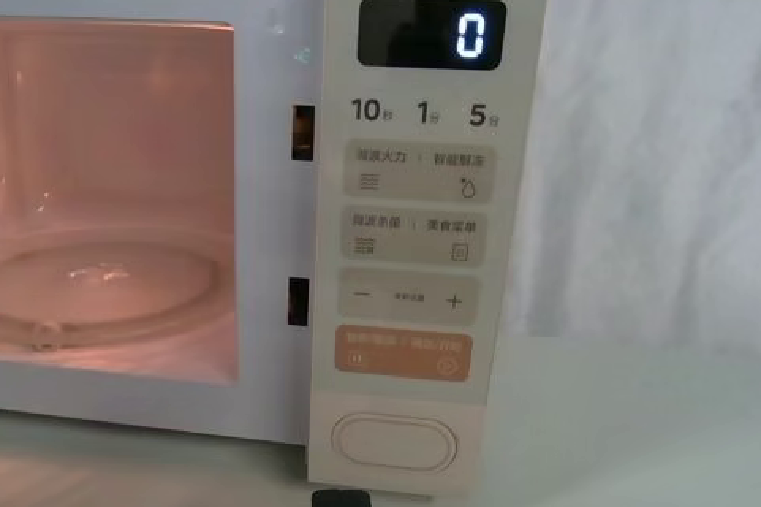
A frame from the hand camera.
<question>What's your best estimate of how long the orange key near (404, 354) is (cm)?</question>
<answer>5.8 centimeters</answer>
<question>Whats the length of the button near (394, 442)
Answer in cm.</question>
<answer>5.8 centimeters</answer>
